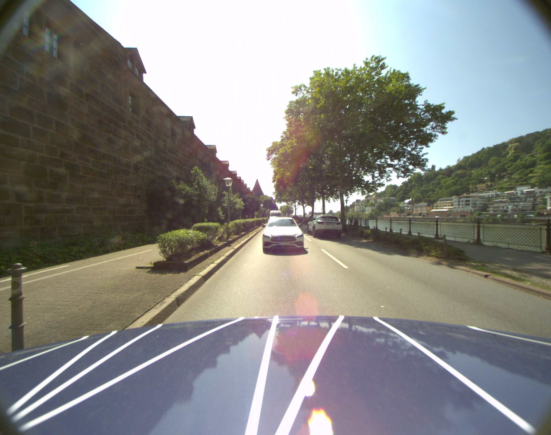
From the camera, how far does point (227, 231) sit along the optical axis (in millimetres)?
9608

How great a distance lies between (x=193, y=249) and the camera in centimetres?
579

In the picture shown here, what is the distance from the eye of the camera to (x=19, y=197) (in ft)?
18.9

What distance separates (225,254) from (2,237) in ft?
20.2

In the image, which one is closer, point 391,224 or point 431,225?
point 431,225

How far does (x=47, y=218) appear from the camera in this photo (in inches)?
257

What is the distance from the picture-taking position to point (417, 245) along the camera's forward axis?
812 centimetres

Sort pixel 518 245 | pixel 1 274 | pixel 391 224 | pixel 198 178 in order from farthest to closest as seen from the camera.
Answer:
1. pixel 391 224
2. pixel 198 178
3. pixel 518 245
4. pixel 1 274

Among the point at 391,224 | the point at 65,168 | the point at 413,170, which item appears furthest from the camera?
the point at 413,170

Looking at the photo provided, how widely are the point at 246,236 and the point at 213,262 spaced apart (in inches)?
296

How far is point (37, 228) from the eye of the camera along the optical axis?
6.24 m

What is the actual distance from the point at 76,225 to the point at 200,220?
8.09 m

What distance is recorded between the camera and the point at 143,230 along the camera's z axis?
382 inches

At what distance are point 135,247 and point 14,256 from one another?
3507 mm

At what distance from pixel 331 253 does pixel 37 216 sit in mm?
10454

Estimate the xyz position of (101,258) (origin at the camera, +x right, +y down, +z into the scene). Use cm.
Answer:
(-607, 134, 669)

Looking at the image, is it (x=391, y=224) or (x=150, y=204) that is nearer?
(x=150, y=204)

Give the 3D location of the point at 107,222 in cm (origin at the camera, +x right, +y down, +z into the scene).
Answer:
(-771, 13, 882)

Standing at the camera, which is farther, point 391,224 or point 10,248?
point 391,224

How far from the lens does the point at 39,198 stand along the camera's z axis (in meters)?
6.28

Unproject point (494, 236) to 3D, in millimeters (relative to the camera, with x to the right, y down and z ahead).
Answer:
(10070, 771, 8942)

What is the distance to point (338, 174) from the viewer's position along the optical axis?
27.2 meters

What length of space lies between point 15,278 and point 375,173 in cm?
3161
